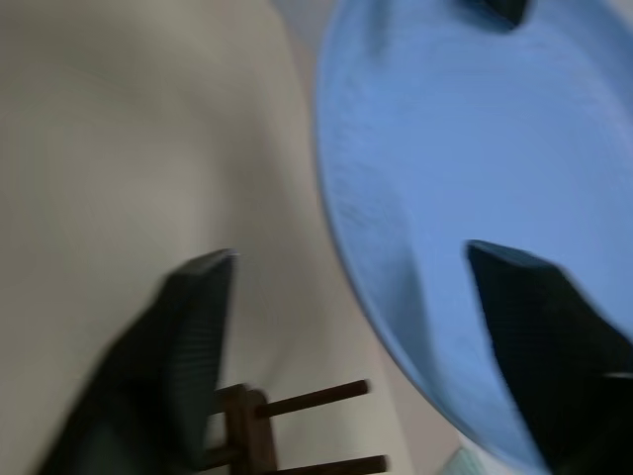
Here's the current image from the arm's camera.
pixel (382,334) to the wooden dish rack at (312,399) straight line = 15 centimetres
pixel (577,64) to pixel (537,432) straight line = 20 centimetres
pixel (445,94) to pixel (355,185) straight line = 7 centimetres
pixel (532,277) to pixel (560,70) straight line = 17 centimetres
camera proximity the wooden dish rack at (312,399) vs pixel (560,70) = Pixel (560,70)
